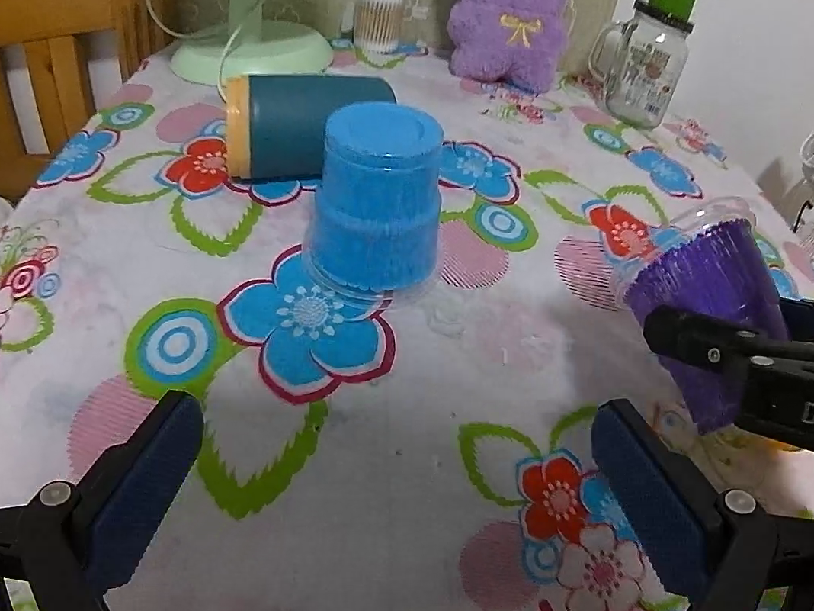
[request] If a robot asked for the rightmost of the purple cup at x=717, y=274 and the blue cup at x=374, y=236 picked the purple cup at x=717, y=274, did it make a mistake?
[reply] no
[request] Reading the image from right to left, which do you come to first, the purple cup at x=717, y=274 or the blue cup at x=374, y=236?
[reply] the purple cup
